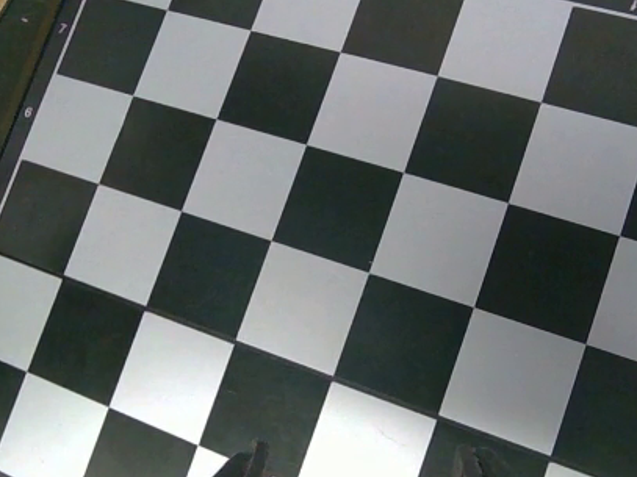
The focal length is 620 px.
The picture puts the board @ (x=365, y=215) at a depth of 182 mm.
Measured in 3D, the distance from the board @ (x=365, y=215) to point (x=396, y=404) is 55 mm.
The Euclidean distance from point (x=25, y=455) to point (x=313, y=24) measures 163 mm.
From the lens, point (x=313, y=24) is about 198 mm away.
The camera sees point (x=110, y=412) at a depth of 187 mm.
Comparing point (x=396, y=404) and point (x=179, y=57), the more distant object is point (x=179, y=57).
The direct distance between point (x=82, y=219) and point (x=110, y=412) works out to 62 mm.
